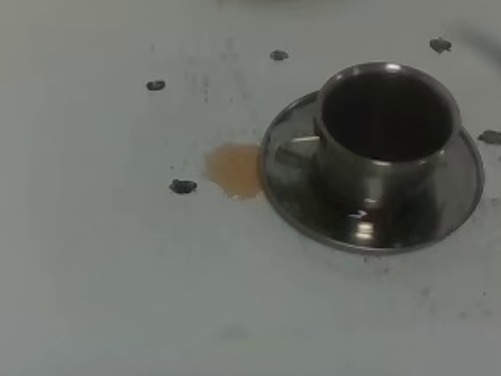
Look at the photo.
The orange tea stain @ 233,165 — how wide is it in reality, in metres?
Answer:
0.022
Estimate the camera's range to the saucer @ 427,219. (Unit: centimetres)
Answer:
43.6
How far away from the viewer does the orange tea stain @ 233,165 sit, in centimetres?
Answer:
46.3
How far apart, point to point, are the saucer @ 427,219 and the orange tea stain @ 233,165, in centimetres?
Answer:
8.5
